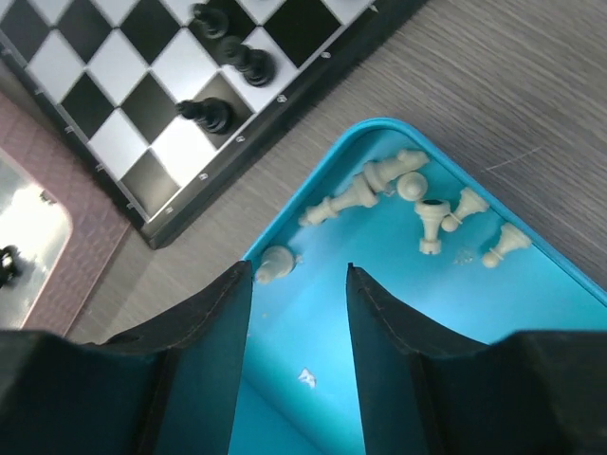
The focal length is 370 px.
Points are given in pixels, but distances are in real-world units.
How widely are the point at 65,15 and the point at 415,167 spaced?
22.6 centimetres

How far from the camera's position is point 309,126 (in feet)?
0.700

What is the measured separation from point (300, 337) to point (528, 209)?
0.491ft

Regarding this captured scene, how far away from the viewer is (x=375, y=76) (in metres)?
0.201

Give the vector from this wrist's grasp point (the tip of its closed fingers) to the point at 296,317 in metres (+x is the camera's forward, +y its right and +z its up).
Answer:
(0.083, -0.003, -0.038)

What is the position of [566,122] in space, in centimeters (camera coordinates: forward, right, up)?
(18.3, 13.0, 5.2)

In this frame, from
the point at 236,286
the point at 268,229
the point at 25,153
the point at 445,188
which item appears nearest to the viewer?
the point at 236,286

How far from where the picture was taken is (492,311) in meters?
0.203

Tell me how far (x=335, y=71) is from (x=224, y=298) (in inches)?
5.51

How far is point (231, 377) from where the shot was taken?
0.106m

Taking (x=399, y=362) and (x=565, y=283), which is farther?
(x=565, y=283)

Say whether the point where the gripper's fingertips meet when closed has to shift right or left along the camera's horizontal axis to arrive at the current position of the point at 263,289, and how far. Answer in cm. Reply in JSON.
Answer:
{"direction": "left", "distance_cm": 2.4}

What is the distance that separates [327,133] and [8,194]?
0.241 meters

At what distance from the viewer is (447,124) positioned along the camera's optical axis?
0.643 feet

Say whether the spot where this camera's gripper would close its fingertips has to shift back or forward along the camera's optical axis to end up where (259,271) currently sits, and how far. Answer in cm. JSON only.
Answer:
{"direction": "forward", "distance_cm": 6.7}

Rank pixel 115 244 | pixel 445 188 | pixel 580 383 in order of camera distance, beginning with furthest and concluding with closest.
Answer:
pixel 115 244 → pixel 445 188 → pixel 580 383

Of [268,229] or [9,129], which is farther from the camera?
[9,129]

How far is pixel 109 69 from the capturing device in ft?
0.723

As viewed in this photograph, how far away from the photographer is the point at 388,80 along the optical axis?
0.654 ft

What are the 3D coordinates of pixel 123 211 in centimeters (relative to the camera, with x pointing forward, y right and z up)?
(23.4, -11.5, 1.0)

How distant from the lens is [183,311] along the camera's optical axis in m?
0.093

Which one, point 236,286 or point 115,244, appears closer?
point 236,286

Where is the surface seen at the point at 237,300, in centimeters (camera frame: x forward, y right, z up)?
(11.2, -2.0, -2.2)

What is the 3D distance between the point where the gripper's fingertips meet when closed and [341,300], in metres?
0.082

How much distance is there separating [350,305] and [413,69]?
13.6 centimetres

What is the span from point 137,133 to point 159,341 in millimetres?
186

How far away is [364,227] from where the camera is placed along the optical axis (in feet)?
0.699
